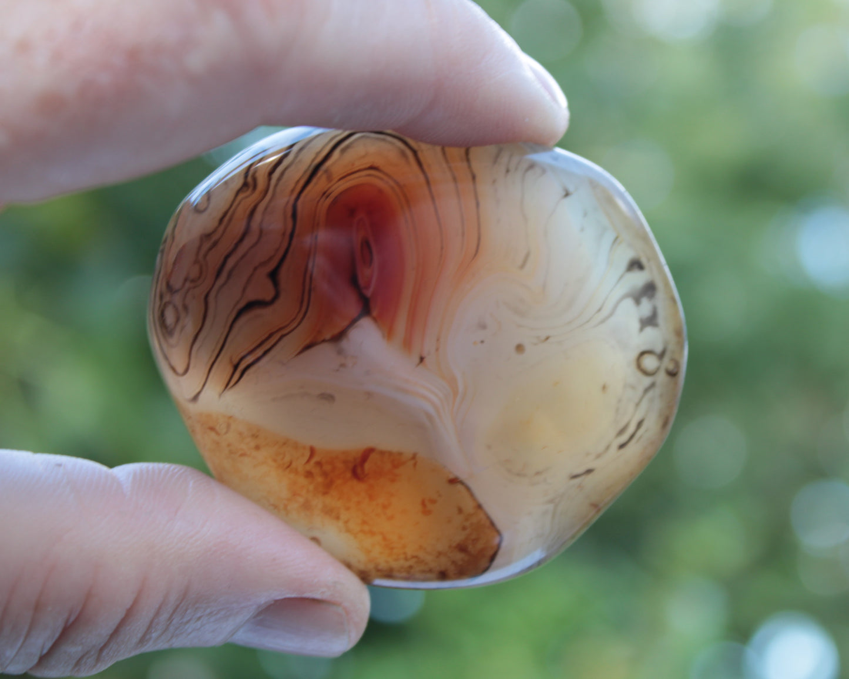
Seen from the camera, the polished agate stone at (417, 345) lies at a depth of 11.2 centimetres.
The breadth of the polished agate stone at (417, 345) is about 5.0 centimetres.
